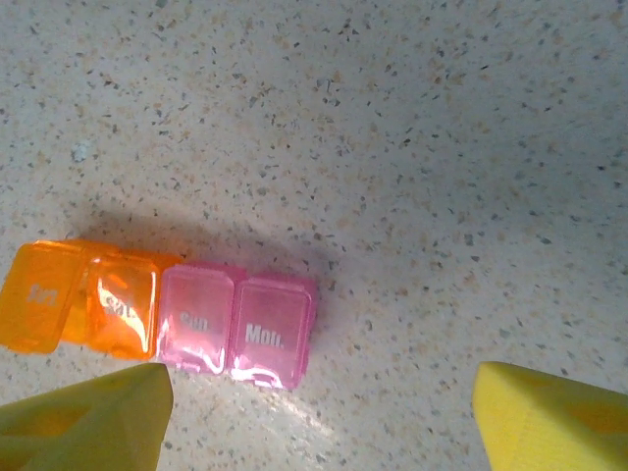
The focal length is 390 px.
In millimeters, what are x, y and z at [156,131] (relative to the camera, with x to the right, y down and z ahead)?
(-66, -45, 159)

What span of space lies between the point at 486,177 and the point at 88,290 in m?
0.16

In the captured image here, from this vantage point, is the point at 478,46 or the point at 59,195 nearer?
the point at 478,46

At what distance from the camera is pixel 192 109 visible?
0.16 m

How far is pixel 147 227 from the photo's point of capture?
0.17m

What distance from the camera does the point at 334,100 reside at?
5.85 inches

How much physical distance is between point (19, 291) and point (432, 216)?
0.16m

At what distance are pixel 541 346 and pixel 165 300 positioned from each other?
0.479ft

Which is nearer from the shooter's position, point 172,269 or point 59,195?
point 172,269

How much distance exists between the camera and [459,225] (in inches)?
5.83

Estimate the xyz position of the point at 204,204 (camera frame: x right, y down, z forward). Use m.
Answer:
(-0.046, -0.015, 0.160)

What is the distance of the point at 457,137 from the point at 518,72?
0.102ft

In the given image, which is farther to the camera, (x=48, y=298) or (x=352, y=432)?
(x=352, y=432)

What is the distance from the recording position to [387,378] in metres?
0.16

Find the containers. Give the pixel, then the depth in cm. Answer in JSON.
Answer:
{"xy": [162, 308], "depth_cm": 14.3}

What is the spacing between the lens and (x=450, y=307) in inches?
5.99

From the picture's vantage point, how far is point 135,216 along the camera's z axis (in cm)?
16.5

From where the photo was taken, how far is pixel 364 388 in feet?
0.53
